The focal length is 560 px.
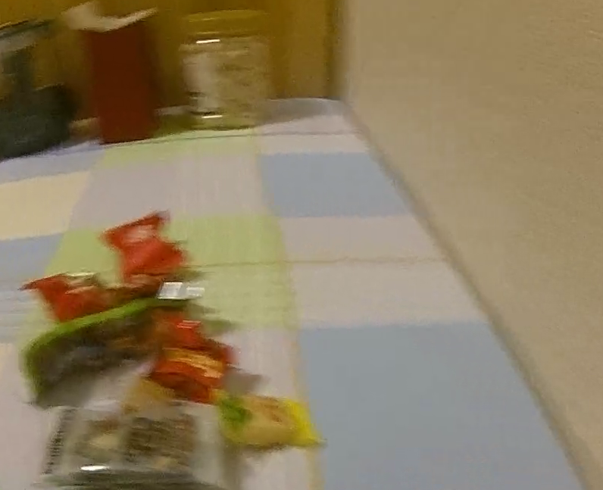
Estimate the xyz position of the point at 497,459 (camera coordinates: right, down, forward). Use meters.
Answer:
(0.092, 0.096, 0.239)

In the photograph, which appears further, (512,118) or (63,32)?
(63,32)

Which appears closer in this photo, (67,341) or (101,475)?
(101,475)

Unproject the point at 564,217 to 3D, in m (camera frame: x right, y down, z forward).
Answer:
(0.126, -0.018, 0.253)

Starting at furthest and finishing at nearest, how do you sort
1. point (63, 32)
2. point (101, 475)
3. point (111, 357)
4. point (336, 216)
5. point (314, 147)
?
1. point (63, 32)
2. point (314, 147)
3. point (336, 216)
4. point (111, 357)
5. point (101, 475)

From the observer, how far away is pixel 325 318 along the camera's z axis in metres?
0.335

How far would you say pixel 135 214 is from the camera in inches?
18.37

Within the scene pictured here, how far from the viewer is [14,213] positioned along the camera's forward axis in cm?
48.8

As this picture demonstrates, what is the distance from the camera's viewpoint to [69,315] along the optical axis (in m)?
0.305

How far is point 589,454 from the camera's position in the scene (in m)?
0.224

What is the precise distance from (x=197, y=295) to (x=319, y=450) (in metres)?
0.148

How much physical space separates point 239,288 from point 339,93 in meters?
0.484

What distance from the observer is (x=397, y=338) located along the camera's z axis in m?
0.318

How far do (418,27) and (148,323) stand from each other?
12.71 inches

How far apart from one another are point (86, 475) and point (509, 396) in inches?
8.30

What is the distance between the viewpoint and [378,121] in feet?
1.939

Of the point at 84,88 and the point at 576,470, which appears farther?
the point at 84,88

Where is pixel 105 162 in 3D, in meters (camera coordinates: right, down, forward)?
(-0.208, -0.095, 0.586)

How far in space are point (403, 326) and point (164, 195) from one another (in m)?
0.269

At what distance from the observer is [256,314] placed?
1.113 feet

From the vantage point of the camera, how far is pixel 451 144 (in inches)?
15.54

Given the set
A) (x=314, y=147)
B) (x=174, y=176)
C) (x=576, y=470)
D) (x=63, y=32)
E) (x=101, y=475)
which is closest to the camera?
(x=101, y=475)

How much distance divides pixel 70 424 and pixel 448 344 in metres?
0.207
